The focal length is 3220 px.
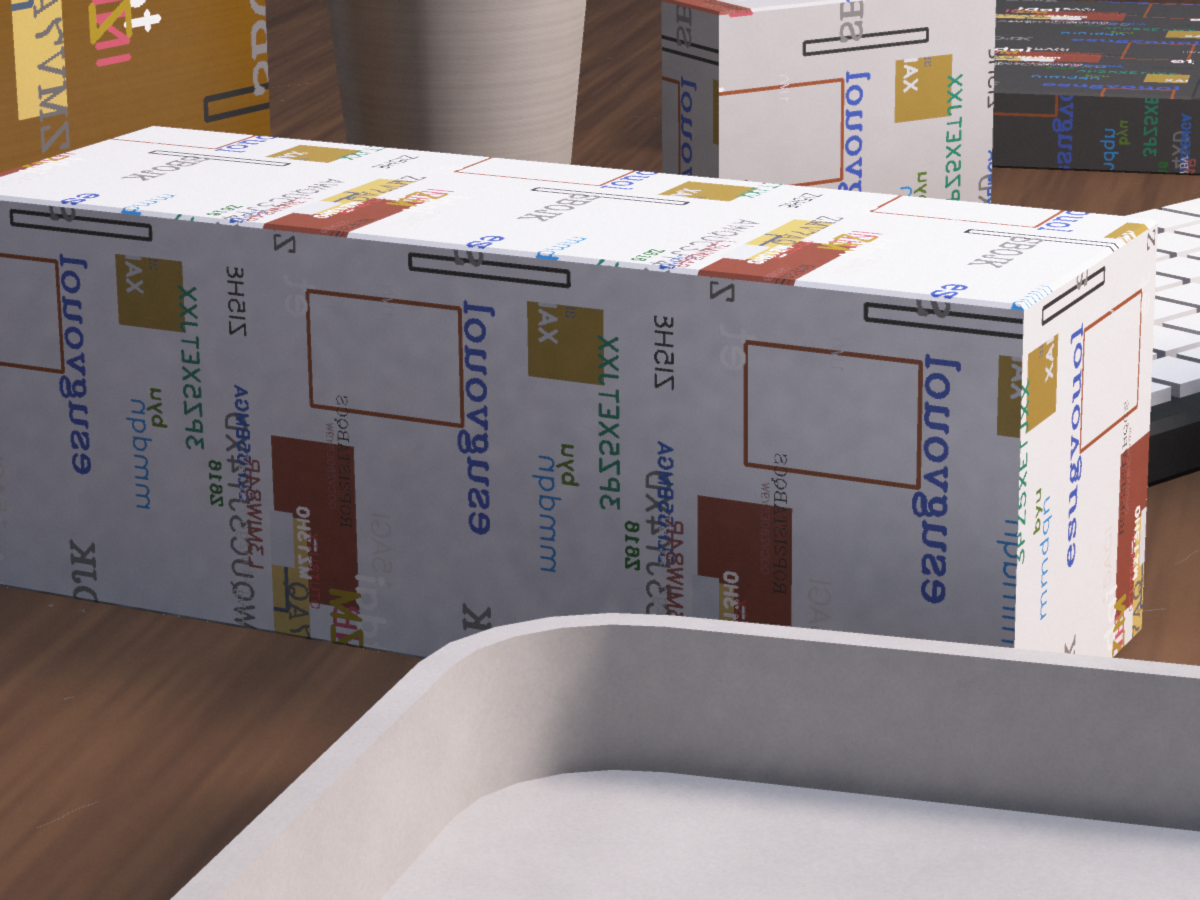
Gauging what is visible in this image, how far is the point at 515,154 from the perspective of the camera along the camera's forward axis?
0.779 m

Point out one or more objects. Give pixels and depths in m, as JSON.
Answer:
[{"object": "box", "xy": [832, 94], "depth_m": 0.834}]

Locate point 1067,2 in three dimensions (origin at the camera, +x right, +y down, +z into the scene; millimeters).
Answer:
(164, -157, 1127)

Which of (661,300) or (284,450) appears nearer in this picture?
(661,300)

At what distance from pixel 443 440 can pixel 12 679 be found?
0.087m

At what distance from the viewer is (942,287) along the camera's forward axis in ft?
1.679

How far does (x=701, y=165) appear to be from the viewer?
82.9 cm

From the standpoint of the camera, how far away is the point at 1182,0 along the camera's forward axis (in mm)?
1282

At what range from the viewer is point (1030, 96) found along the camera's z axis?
964 millimetres

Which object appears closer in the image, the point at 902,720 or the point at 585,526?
the point at 902,720

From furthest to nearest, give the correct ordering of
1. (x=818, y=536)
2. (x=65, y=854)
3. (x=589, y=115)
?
1. (x=589, y=115)
2. (x=818, y=536)
3. (x=65, y=854)

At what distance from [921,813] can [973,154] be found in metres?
0.394

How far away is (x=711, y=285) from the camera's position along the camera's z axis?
524mm

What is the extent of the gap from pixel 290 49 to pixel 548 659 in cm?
71.9

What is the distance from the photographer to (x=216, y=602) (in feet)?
1.927

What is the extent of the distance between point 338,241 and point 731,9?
281 millimetres

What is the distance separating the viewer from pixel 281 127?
3.435 ft

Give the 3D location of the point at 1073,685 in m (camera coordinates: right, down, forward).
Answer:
(0.072, 0.036, 0.486)
